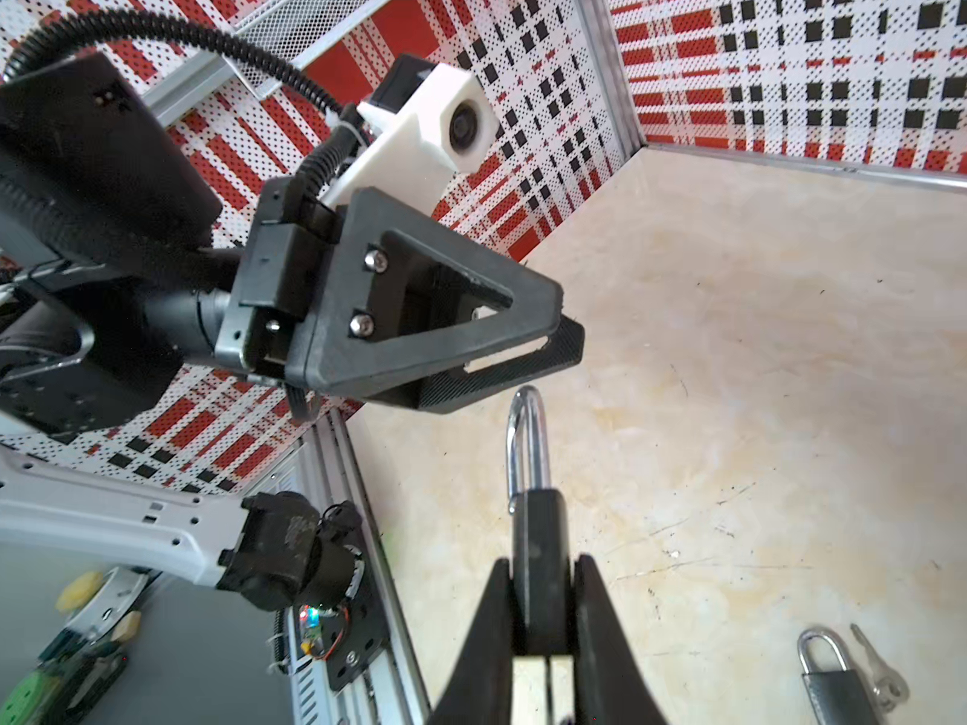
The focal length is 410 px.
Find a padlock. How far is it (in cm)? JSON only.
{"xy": [840, 701], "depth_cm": 24.8}
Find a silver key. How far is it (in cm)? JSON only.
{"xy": [892, 693], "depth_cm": 24.7}
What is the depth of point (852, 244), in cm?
44.3
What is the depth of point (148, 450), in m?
0.600
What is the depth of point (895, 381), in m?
0.347
